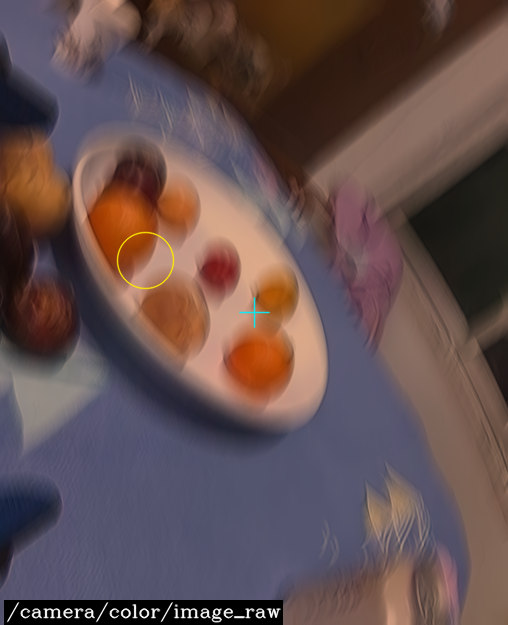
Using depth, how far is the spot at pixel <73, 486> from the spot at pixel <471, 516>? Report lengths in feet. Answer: 4.4
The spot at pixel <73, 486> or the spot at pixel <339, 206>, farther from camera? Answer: spot at pixel <339, 206>
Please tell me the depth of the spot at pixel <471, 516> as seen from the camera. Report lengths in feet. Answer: 3.8
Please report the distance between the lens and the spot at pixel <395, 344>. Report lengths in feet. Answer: 4.6
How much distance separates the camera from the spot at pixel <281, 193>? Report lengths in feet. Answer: 2.3
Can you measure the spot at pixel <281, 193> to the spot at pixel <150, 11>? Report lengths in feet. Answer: 4.0
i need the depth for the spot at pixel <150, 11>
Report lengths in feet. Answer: 4.6
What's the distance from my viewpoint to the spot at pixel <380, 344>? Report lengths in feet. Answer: 4.7
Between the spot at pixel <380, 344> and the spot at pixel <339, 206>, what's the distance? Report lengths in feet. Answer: 1.6
